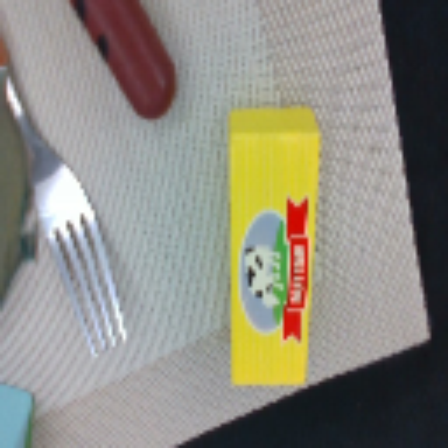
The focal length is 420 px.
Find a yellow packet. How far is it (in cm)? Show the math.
Location: (274, 152)
Edges: (232, 246), (313, 246)
Size in the image = 313 − 232 = 81 px
Physical size ≈ 3.4 cm
Distance from the camera = focal length × physical size ÷ size in the image = 420 × 3.4 ÷ 81 = 17.6 cm
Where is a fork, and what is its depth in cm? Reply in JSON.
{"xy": [57, 197], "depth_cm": 19.2}
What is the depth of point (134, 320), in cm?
21.8
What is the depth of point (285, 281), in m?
0.188
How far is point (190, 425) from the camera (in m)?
0.236
